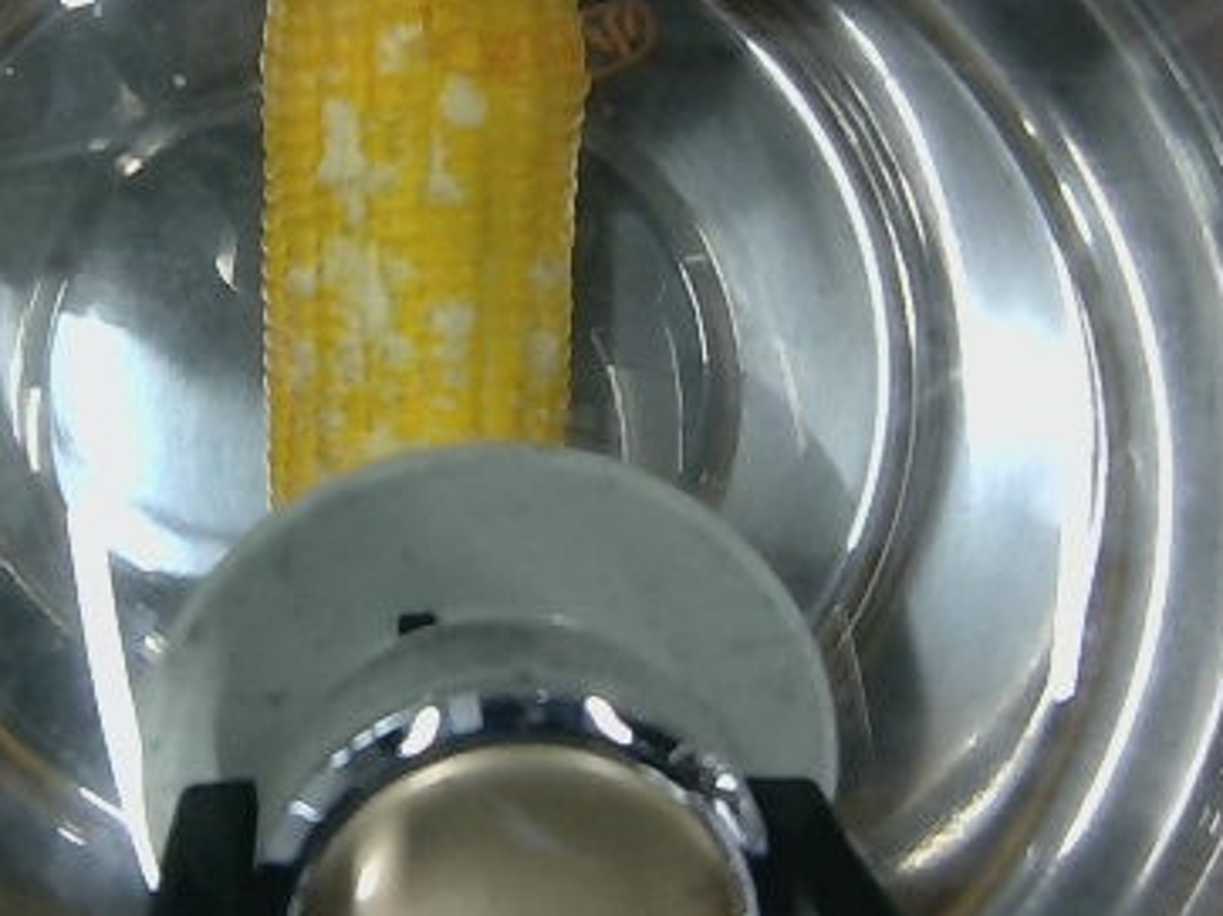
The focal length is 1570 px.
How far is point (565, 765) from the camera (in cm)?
13.2
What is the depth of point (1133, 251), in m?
0.207
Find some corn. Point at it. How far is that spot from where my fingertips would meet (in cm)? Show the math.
Where the fingertips would meet: pixel (497, 866), depth ≈ 16.0 cm
Corn: pixel (423, 62), depth ≈ 22.4 cm
Forward = object depth - fingertip depth = 22.4 - 16.0 = 6.4 cm
Right of the fingertips ≈ -0.6 cm
Down from the fingertips ≈ -9.2 cm
Straight-line distance = sqrt(forward^2 + right^2 + down^2) = sqrt(6.4^2 + (-0.6)^2 + (-9.2)^2) = 11.2 cm
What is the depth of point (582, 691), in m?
0.137
